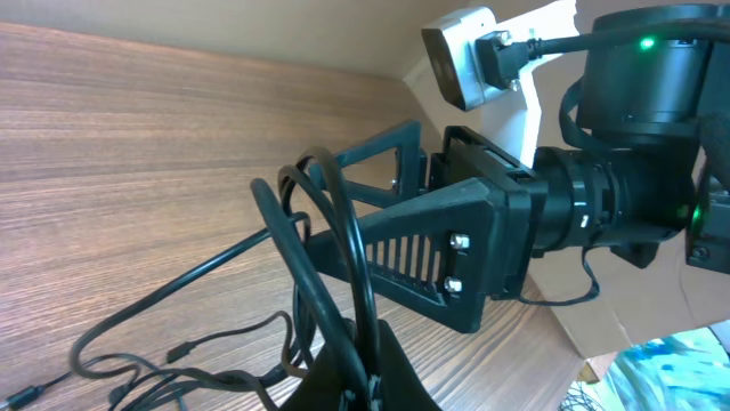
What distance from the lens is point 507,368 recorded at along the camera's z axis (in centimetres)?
63.1

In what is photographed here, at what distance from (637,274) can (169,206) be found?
80.6 cm

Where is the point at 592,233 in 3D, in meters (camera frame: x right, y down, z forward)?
(0.121, 0.014, 0.196)

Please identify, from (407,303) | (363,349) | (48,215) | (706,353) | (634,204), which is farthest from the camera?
(706,353)

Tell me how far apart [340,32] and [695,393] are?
2476 millimetres

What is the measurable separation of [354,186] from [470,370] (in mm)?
459

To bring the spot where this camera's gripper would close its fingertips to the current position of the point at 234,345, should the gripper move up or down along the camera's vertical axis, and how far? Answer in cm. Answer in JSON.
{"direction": "down", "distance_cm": 11.7}

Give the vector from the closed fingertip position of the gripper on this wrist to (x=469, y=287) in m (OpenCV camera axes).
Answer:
(0.044, 0.000, 0.059)

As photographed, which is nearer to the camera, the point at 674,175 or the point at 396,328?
the point at 674,175

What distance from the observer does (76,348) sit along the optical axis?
320 millimetres

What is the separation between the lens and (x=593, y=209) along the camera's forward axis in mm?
189

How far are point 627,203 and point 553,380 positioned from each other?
630 millimetres

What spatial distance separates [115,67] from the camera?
499 mm

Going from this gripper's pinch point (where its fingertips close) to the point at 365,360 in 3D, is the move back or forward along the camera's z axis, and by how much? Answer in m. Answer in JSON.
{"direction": "back", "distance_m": 0.017}

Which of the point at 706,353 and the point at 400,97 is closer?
the point at 400,97

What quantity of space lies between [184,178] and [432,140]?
1.989 feet

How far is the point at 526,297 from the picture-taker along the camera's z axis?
0.782 m

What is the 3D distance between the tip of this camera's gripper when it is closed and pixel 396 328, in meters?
0.471

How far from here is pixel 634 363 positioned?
81.21 inches

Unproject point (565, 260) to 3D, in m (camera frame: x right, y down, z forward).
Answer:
(0.427, 0.117, 0.787)

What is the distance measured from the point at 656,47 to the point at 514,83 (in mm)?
69

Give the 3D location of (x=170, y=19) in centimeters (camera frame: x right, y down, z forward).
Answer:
(-29.7, -28.3, 55.6)

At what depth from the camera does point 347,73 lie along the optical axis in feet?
2.773

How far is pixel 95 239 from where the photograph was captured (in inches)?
14.83

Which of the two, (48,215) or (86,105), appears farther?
(86,105)

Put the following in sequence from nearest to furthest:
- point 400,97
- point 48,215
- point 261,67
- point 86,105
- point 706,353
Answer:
point 48,215 < point 86,105 < point 261,67 < point 400,97 < point 706,353

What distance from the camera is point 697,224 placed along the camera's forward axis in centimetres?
17.3
